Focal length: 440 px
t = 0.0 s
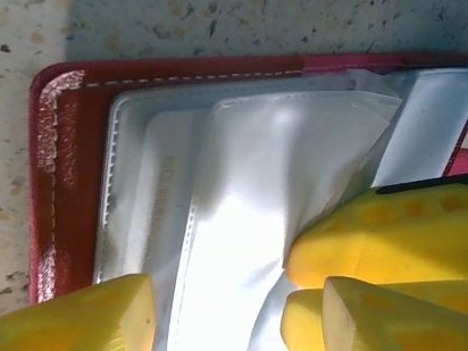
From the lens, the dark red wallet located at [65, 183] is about 77 millimeters away.
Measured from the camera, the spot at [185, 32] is 81 millimeters away.
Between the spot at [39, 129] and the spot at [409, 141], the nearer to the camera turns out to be the spot at [39, 129].
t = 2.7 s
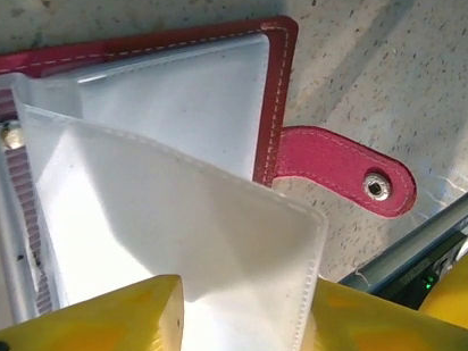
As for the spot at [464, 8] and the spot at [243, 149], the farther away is the spot at [464, 8].
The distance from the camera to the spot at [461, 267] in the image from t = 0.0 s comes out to 130 millimeters.
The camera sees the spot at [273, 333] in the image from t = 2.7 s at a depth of 90 millimeters.
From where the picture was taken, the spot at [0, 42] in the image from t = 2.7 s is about 79 millimeters away.
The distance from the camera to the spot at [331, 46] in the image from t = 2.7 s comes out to 148 millimeters.
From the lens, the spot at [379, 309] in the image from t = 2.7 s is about 75 millimeters away.
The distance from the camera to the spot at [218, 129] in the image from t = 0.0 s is 88 millimeters.
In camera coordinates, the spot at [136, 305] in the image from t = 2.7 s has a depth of 77 millimeters.
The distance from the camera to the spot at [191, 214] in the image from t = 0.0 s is 97 millimeters.
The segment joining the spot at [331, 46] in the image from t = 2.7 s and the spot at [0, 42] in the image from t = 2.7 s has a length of 105 millimeters.
